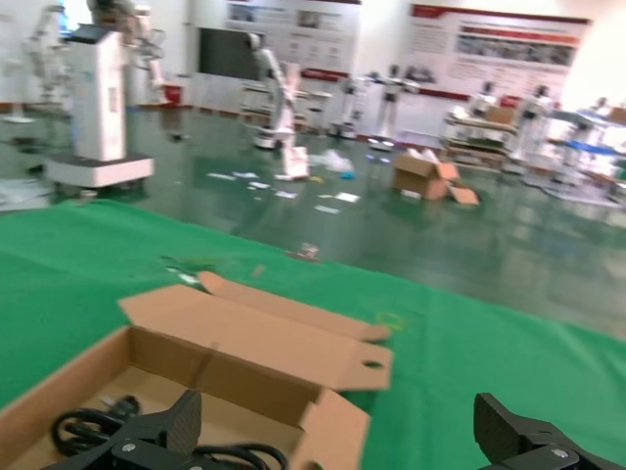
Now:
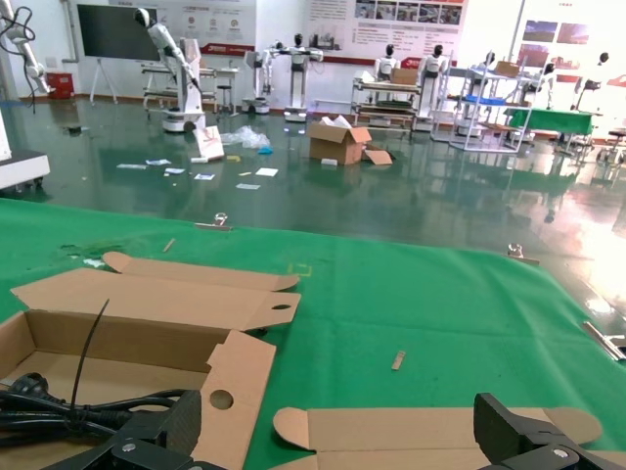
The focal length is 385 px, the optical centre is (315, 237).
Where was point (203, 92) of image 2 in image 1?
[296, 113]
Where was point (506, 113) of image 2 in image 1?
[612, 163]
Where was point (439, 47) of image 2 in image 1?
[543, 87]
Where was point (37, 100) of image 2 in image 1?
[151, 108]
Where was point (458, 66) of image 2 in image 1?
[561, 108]
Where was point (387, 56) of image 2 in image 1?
[484, 93]
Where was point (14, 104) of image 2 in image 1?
[133, 110]
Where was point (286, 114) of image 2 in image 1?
[371, 141]
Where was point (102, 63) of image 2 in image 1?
[210, 79]
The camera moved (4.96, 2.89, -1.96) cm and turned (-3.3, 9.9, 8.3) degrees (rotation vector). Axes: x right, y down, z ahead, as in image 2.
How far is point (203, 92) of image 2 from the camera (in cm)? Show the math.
Same point in image 1: (296, 113)
Lens distortion: small
With the camera's turn undone = (296, 113) rotated by (3.3, -9.9, -8.3) degrees = (207, 93)
Disparity in x = 207 - 203 = 4 px, too small to triangulate
Depth by eye ~ 545.6 cm
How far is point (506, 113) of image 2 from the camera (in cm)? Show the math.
Same point in image 1: (612, 163)
Lens distortion: small
With the camera's turn undone = (612, 163) rotated by (3.3, -9.9, -8.3) degrees = (508, 115)
Disparity in x = 508 - 506 = 2 px, too small to triangulate
Depth by eye ~ 489.1 cm
